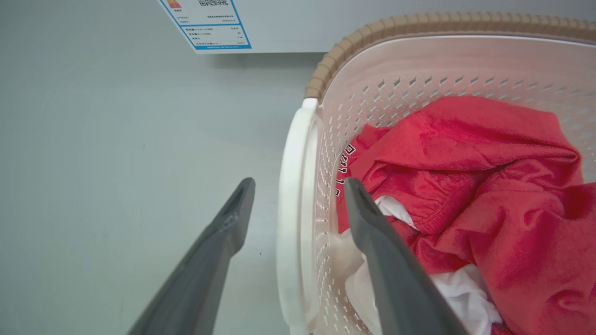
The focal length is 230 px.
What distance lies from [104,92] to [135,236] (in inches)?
8.63

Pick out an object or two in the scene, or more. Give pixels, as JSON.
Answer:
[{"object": "blue-edged label", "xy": [204, 23]}]

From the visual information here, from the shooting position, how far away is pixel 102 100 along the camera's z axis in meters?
0.319

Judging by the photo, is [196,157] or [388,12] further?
[196,157]

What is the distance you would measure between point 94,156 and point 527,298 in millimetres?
456

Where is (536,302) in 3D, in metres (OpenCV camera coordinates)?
(0.132, 0.070, 0.119)

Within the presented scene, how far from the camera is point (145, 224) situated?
276mm

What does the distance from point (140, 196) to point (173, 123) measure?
0.104m

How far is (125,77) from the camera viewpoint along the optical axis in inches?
12.70

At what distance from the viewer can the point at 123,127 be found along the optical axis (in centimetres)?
30.8

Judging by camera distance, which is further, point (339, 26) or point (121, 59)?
point (121, 59)

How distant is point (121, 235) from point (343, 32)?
35.2 cm

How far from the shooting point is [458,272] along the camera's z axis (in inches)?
6.67

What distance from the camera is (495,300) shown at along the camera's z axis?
0.443 feet

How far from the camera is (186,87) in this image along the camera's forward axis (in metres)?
0.311

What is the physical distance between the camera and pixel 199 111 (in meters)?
0.300

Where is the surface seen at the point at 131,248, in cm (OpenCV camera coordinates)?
(-20.2, 8.5, 26.8)
